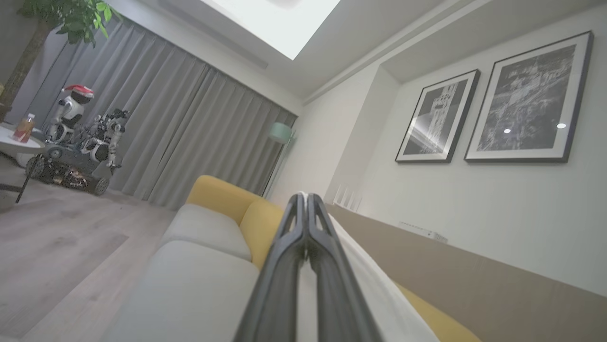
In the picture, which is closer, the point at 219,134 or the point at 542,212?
the point at 542,212

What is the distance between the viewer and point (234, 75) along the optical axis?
336.3cm

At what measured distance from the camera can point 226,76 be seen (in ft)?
11.024

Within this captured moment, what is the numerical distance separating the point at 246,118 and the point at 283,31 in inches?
54.15

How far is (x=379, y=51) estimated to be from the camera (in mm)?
2058

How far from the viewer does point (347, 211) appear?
1.507m

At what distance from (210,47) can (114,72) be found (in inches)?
49.72

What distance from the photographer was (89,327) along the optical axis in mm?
873

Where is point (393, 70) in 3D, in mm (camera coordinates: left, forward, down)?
(-769, 1971, -951)

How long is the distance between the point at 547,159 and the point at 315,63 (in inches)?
96.49

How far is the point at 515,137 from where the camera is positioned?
100.7 centimetres

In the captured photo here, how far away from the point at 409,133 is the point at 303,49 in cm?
170.7

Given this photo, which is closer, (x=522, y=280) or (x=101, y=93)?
(x=522, y=280)

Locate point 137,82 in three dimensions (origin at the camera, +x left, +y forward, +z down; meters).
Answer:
(2.159, 2.941, -1.282)

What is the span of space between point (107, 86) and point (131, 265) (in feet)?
8.548

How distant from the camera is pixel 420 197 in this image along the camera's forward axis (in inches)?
54.32

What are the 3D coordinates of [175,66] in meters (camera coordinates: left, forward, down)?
(1.750, 3.102, -1.562)

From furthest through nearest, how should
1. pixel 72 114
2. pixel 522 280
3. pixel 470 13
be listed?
pixel 72 114, pixel 470 13, pixel 522 280

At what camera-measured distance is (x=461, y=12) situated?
134.3 cm

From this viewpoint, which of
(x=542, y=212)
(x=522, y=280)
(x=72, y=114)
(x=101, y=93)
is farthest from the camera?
(x=101, y=93)

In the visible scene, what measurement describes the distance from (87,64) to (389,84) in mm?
3543

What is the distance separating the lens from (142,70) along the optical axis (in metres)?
2.957

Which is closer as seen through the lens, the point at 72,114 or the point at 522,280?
the point at 522,280
